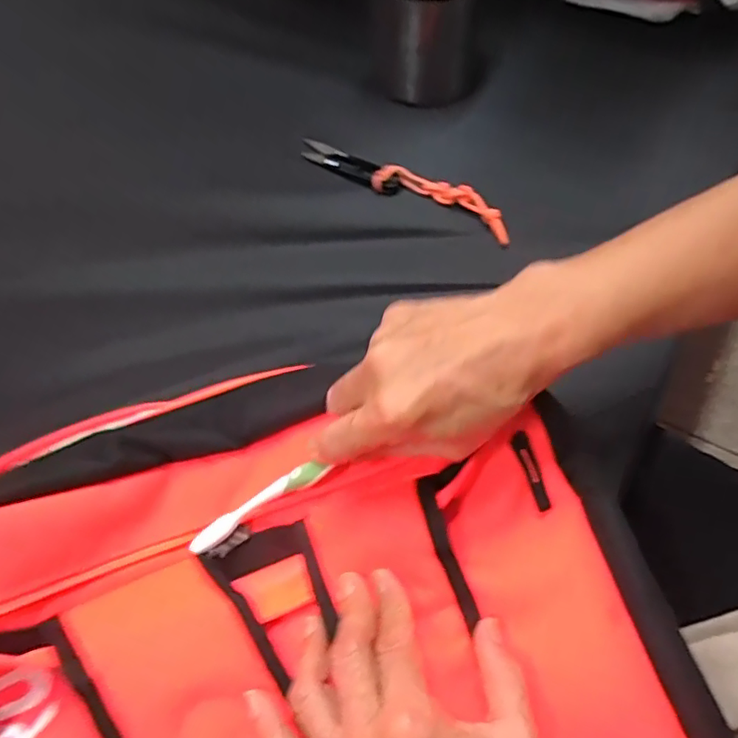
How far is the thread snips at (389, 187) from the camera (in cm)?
46.2
